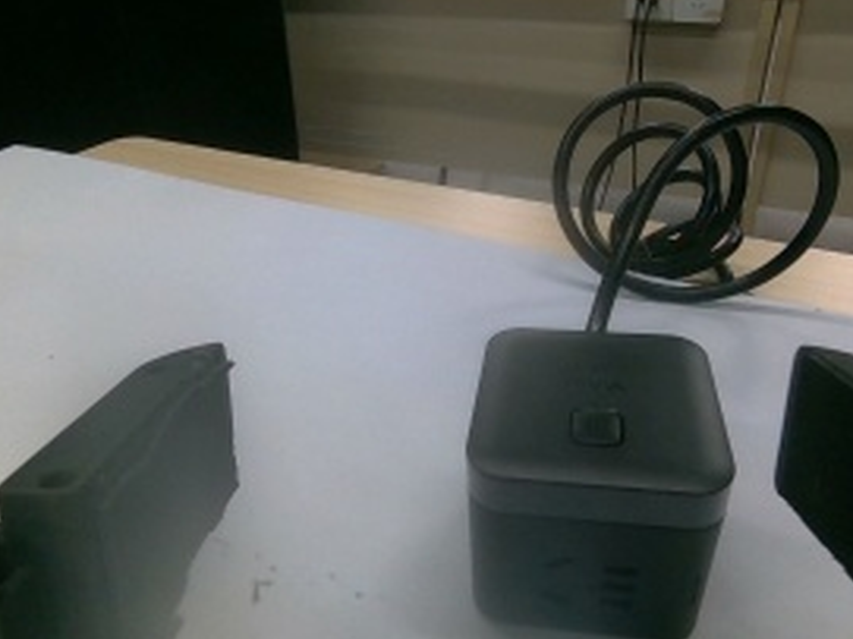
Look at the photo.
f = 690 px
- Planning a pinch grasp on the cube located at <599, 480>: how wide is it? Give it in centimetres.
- Close to 5.6 centimetres.
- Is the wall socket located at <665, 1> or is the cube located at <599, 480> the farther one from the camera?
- I think the wall socket.
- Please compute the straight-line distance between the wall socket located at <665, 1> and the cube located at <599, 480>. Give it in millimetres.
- It's about 1282 millimetres.
